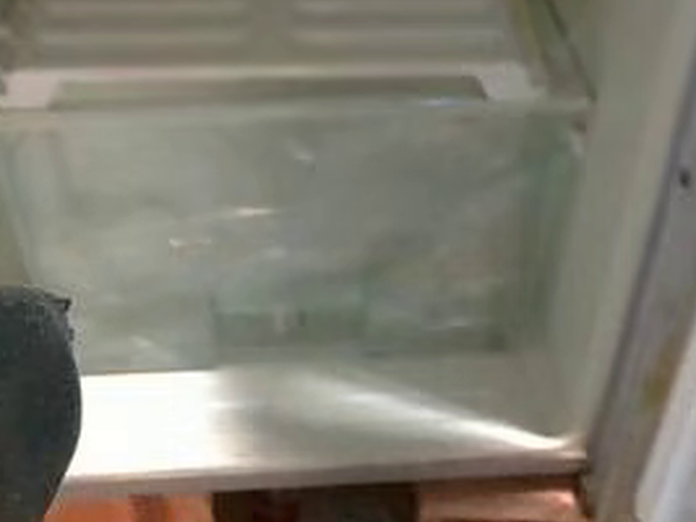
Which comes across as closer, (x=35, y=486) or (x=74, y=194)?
(x=35, y=486)

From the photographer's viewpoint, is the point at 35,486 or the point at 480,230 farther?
the point at 480,230

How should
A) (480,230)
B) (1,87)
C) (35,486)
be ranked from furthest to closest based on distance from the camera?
(480,230), (1,87), (35,486)

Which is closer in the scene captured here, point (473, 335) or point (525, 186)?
point (525, 186)

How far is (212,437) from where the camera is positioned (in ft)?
2.388

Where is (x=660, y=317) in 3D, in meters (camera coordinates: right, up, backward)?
(0.169, -0.031, -0.568)

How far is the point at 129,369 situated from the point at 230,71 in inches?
10.45

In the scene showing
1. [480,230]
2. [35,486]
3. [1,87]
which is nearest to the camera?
[35,486]

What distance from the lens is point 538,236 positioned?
0.716 meters

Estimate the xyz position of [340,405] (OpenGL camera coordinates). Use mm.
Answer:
(-6, -104, -748)

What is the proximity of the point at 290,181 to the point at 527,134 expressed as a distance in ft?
0.492

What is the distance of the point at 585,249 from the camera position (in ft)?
2.180

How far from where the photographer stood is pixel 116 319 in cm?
74.0

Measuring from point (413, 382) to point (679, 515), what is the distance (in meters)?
0.265

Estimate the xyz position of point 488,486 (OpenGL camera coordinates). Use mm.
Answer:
(101, -163, -755)

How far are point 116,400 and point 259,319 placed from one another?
117 mm

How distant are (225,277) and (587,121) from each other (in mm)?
263

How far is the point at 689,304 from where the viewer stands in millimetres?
541

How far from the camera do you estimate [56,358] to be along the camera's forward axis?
9.6 centimetres

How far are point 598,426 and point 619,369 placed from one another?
0.073 meters

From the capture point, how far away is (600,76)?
0.613 metres

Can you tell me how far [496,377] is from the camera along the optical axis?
76.6 centimetres

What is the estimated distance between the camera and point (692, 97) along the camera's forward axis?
499 millimetres
